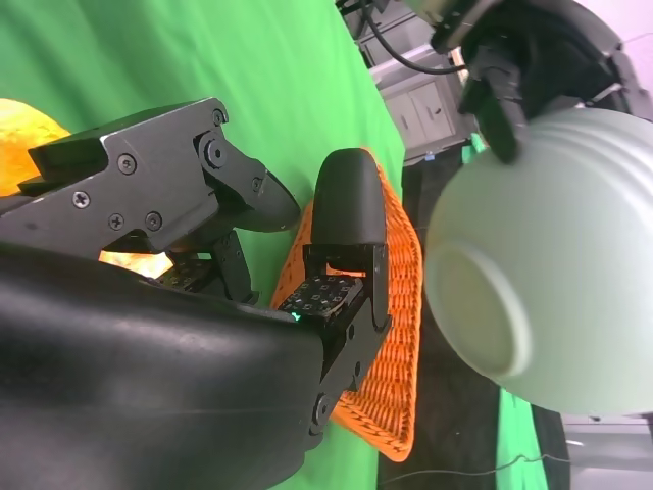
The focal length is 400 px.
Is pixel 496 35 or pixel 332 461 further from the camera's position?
pixel 332 461

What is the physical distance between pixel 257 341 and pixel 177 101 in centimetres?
30.0

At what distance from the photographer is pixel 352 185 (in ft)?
0.494

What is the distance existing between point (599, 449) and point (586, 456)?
52 millimetres

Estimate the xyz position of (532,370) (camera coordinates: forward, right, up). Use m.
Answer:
(0.227, 0.116, -0.073)

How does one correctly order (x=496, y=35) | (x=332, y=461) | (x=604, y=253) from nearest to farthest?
(x=604, y=253) → (x=496, y=35) → (x=332, y=461)

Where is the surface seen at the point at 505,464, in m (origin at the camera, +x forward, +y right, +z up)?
(0.751, 0.333, -0.423)

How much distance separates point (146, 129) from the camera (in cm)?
9.3

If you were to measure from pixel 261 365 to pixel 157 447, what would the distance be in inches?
0.98

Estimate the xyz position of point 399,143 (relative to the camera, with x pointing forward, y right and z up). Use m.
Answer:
(0.863, 0.148, 0.218)

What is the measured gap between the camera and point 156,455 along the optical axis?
6.8cm

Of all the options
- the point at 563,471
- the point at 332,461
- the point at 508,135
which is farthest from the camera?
the point at 563,471

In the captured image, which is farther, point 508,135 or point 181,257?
point 508,135

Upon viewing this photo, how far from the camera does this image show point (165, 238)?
100mm

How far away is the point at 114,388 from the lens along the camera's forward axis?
62 mm

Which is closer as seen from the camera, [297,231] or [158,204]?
[158,204]

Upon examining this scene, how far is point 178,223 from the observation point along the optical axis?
0.102 meters

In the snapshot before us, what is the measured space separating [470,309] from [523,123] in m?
0.117

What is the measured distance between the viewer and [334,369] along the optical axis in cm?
11.9

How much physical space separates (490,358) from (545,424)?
3.268 ft

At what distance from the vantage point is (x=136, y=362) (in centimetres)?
6.6

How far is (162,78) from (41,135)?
178 millimetres

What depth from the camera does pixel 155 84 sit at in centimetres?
31.2
